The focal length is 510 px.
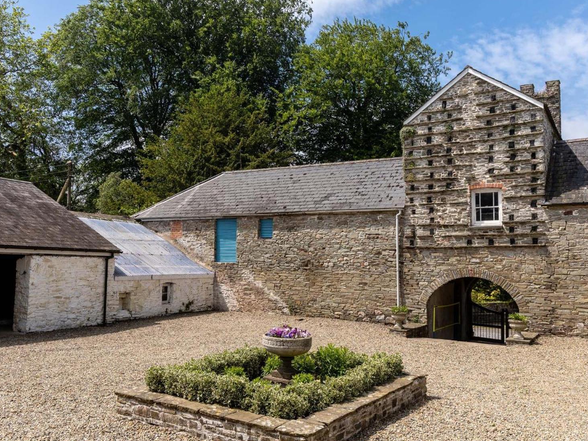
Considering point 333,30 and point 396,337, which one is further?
point 333,30

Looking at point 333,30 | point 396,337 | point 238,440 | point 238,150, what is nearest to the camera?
point 238,440

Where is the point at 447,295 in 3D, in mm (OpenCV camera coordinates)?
(5968, 2928, 20217)

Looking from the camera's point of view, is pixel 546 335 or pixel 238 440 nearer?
pixel 238 440

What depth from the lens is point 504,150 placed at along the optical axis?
17.1 meters

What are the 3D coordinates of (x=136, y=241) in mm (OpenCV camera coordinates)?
(-6584, 869, 20878)

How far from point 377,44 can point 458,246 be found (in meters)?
21.6

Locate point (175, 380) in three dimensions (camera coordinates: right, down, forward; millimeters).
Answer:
(-1722, 2322, 7300)

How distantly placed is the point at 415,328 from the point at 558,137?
940 centimetres

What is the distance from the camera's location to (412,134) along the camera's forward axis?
1847 centimetres

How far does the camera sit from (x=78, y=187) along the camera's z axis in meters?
37.3

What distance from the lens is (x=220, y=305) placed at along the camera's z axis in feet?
71.3

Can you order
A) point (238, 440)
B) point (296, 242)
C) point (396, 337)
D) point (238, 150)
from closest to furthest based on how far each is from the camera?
point (238, 440), point (396, 337), point (296, 242), point (238, 150)

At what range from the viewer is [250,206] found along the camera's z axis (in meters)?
21.1

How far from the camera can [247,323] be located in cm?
1799

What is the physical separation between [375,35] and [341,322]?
2442 cm

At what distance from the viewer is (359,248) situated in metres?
18.9

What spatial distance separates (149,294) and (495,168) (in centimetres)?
1294

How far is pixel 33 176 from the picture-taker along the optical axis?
34469mm

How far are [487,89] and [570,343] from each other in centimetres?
840

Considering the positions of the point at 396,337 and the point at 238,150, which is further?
the point at 238,150

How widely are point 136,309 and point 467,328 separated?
527 inches

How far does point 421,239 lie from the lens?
17.9 m
